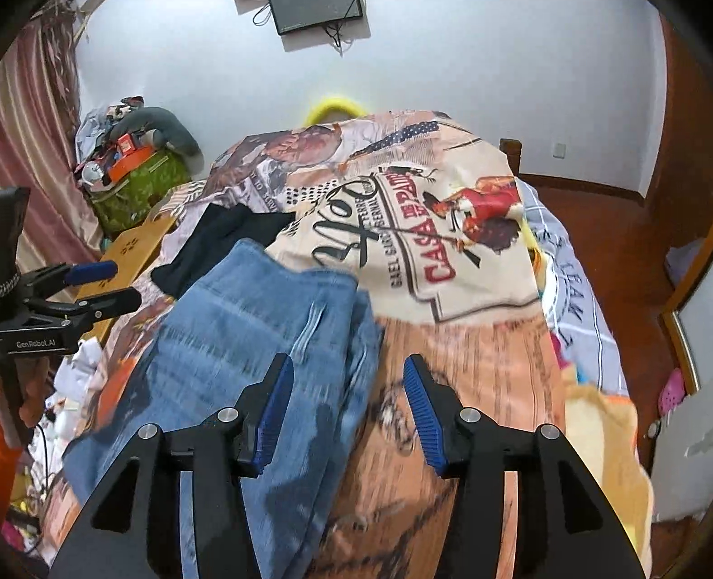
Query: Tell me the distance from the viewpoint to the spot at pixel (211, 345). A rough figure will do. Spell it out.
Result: eighteen centimetres
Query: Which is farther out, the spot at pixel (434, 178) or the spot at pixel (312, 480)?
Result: the spot at pixel (434, 178)
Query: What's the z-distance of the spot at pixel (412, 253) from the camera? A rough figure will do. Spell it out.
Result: thirty-two centimetres
